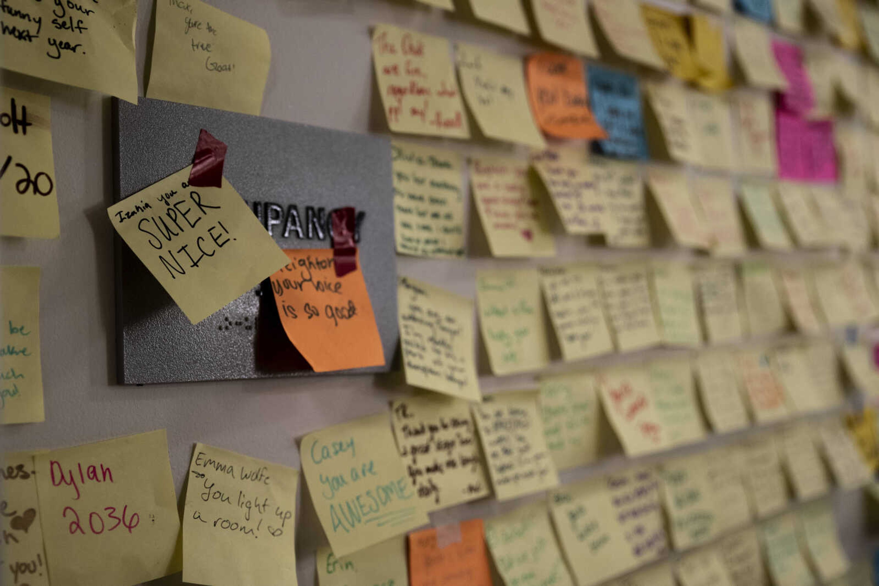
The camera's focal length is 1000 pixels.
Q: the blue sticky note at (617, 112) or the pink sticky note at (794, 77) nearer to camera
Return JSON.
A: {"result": "blue sticky note"}
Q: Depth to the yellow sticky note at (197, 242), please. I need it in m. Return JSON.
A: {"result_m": 0.537}
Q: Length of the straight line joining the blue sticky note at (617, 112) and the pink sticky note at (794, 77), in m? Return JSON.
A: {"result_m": 0.282}
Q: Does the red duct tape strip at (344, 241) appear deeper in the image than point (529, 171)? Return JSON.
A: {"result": false}
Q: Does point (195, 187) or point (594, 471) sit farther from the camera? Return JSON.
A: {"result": "point (594, 471)"}
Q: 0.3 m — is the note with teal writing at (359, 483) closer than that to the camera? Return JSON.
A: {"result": false}
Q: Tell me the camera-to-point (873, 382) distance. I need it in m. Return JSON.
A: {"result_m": 1.031}
